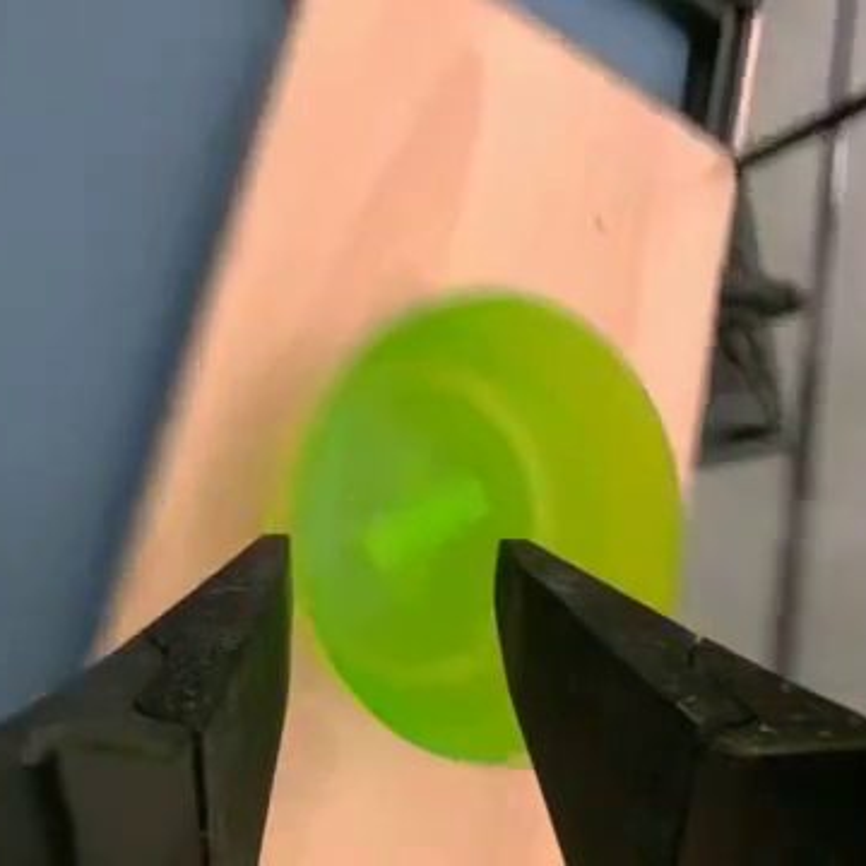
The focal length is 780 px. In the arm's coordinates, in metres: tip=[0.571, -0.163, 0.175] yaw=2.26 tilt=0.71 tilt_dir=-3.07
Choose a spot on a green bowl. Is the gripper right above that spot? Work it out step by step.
Green bowl: pixel (484, 436)
Spot straight below the gripper: (133, 584)
Offset right in the picture ≈ 0.092 m
Offset up in the picture ≈ 0.044 m
Picture right, in the arm's axes = (cos(yaw), sin(yaw)) = (cos(2.26), sin(2.26)) = (-0.636, 0.772)
Picture up, in the arm's axes = (-sin(yaw), cos(yaw)) = (-0.772, -0.636)
Move = offset right × picture right + offset up × picture up = 0.092 × (-0.636, 0.772) + 0.044 × (-0.772, -0.636) = (-0.092, 0.043) m
New position = tip + move = (0.571, -0.163) + (-0.092, 0.043) = (0.479, -0.120) m
Length of the move = √((-0.092)² + 0.043²) = 0.102 m
Lined up (within 0.02 m)? 0.102 ≥ 0.02, so no
